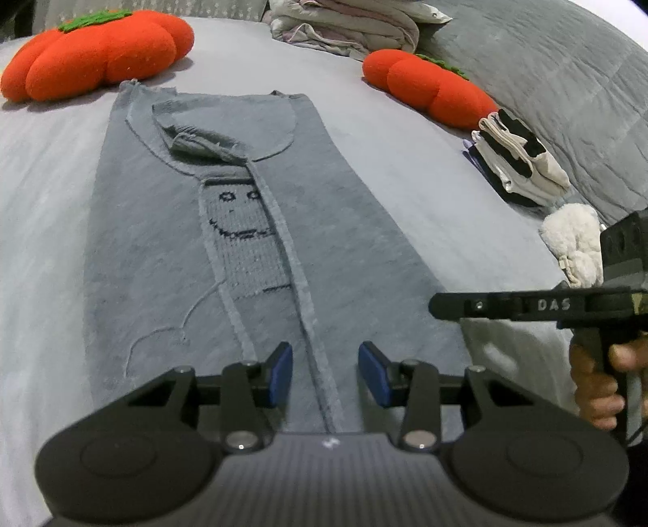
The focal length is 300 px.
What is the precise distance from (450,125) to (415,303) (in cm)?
59.3

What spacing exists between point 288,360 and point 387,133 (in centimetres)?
43.0

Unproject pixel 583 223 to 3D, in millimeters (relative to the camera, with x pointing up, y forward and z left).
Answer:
(111, 441, -503)

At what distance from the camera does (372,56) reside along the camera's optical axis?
60.1cm

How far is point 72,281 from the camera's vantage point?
0.139 meters

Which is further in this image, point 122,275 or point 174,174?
point 174,174

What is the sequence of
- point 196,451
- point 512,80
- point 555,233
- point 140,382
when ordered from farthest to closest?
point 512,80 → point 555,233 → point 140,382 → point 196,451

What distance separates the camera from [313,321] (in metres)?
0.181

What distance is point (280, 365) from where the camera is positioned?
0.120 metres

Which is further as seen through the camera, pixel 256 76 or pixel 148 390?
pixel 256 76

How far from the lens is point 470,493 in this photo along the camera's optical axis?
0.039m

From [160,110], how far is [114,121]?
55 millimetres

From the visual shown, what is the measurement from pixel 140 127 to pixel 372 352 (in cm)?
30.6

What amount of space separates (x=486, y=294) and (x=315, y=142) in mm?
248

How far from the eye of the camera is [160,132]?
0.243m

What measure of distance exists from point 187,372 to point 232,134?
26.2 cm

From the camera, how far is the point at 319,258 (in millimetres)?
215

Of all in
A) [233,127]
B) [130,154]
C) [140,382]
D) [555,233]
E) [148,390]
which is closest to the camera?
[148,390]

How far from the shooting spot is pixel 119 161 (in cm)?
20.4

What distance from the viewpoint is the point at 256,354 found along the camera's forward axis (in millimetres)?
158

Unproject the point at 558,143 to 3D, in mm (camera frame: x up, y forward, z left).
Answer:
(366, 586, -616)

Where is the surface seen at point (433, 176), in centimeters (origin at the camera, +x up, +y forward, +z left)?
(14.9, 40.5, -14.9)
